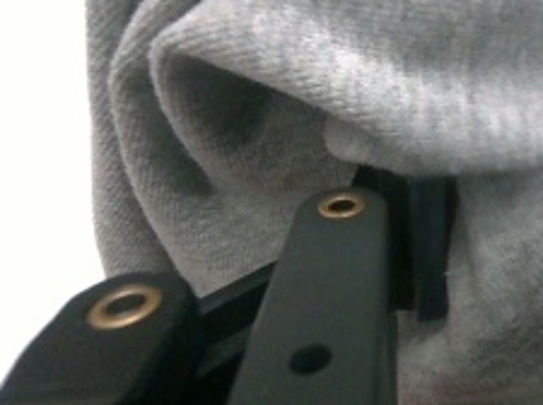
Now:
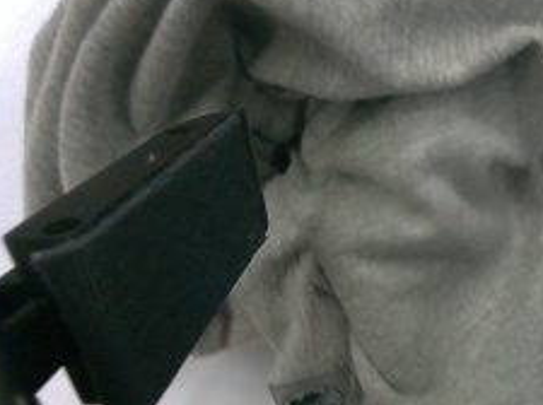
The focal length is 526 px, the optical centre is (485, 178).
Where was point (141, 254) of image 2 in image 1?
on the gripper
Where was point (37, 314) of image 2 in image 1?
on the gripper
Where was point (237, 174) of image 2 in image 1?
on the gripper
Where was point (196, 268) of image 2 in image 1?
on the gripper
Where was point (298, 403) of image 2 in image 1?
out of view
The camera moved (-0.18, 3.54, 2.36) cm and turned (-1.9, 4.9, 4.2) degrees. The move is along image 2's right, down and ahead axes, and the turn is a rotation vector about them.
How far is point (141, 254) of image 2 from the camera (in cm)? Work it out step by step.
Match in image 1: it moves with the camera, so can't triangulate
Estimated depth ≈ 6.2 cm
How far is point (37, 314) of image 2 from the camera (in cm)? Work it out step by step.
Match in image 1: it moves with the camera, so can't triangulate
Estimated depth ≈ 5.3 cm
